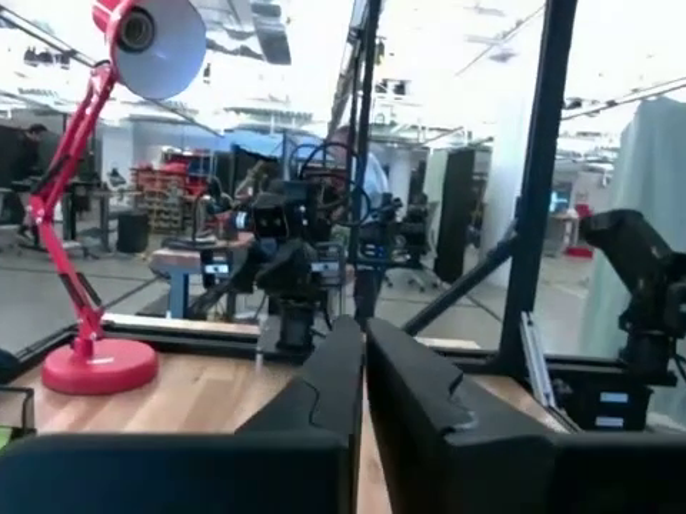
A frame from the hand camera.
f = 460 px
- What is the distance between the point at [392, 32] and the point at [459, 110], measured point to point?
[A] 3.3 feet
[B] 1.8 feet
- [A] 3.3 feet
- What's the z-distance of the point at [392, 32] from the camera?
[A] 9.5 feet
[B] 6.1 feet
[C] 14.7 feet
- [C] 14.7 feet
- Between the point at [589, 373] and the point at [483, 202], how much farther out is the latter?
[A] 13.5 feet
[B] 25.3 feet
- [A] 13.5 feet
